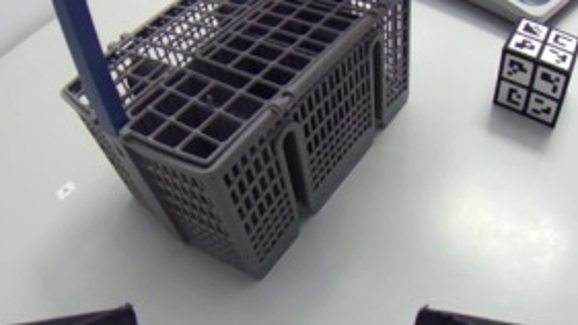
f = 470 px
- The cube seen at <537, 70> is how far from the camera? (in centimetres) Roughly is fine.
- 33 cm
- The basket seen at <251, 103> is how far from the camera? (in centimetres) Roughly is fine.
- 24 cm
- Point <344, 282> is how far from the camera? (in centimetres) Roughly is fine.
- 29 cm
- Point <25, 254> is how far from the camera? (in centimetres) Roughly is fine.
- 35 cm
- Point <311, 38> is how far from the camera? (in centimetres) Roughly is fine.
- 28 cm
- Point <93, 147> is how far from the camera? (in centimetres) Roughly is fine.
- 42 cm
